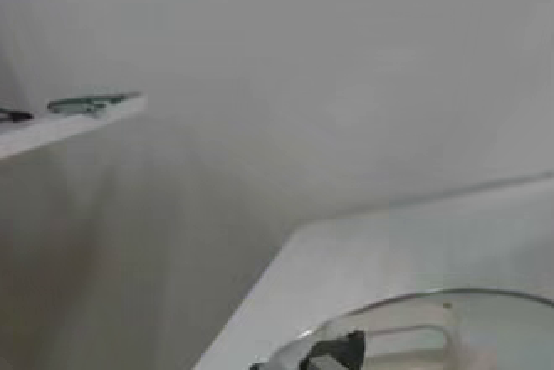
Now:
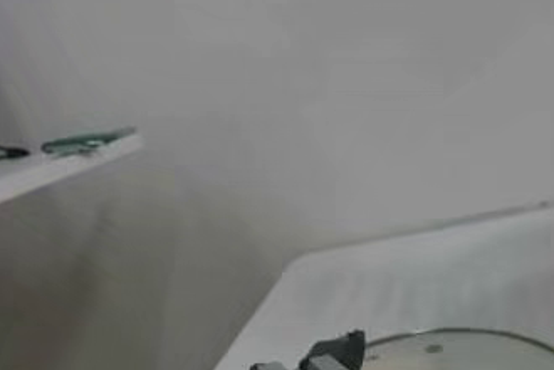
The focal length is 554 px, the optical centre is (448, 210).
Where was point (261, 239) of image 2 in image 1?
[265, 207]
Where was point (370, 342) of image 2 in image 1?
[381, 305]
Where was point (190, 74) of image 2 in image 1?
[195, 39]
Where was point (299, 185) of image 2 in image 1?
[304, 153]
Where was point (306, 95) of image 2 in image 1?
[311, 60]
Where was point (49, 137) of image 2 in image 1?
[54, 97]
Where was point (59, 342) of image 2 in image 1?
[63, 309]
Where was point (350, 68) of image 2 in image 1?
[356, 33]
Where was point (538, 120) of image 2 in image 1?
[544, 88]
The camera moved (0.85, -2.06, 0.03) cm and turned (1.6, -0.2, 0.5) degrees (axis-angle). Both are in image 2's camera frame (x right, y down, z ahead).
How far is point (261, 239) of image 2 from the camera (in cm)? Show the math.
Same point in image 1: (265, 207)
Lens distortion: small
Corrected for the turn = (265, 207) rotated by (-1.6, 0.2, -0.5) degrees = (267, 224)
Shift in y = 224 − 239 = -15 px
Pixels from centre = 224 − 210 = 14 px
Depth = (focal length × move down − pixels from centre × move ahead) ÷ shift = (554 × (-2.06) − 14 × 0.03) ÷ (-15) = (-1141.24 − 0.42) ÷ (-15) = -1141.66 ÷ (-15) = 76.1 cm
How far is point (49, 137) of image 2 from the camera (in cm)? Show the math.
Same point in image 1: (54, 97)
Lens distortion: too large to triangulate
Estimated depth ≈ 72.8 cm
